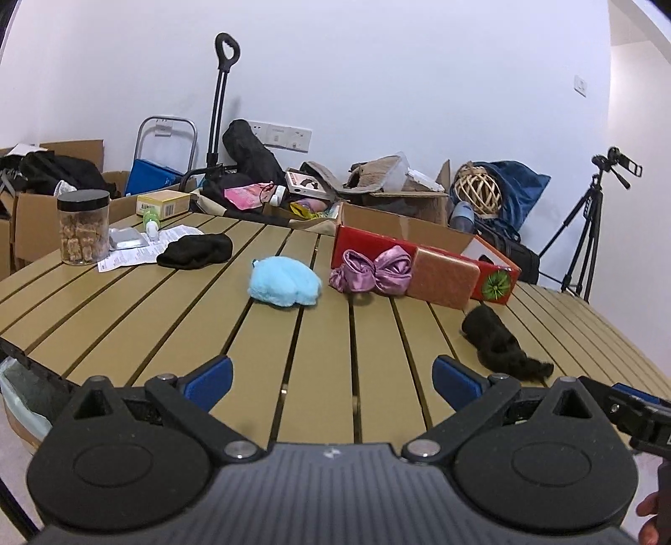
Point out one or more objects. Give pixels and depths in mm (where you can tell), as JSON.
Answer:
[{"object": "slatted tan table", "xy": [294, 336], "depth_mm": 318}, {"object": "orange sponge-like block", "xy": [445, 279], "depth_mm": 438}, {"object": "red gift box", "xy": [365, 242], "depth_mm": 475}, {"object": "lined bin", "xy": [25, 398]}, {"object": "purple satin bow", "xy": [371, 271]}]

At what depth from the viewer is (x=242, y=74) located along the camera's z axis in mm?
1009

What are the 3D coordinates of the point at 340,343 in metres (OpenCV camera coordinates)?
(0.007, 0.064, 0.315)

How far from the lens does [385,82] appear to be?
1.027 meters

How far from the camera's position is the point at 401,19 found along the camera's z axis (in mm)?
911

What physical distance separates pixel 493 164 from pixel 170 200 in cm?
109.5

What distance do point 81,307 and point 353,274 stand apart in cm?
32.7

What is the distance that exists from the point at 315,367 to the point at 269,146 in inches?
42.28

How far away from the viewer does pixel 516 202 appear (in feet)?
3.170

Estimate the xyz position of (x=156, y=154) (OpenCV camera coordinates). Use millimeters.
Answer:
(-768, -547, 1119)

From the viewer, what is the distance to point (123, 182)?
3.456 ft

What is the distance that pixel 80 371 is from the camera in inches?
7.29

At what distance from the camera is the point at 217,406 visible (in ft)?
0.674

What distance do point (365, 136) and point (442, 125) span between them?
1.036ft

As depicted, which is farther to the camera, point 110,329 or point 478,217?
point 478,217

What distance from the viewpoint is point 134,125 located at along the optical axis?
1.056 m

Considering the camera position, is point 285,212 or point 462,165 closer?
point 285,212

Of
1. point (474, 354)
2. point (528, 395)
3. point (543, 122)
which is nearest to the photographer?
point (528, 395)
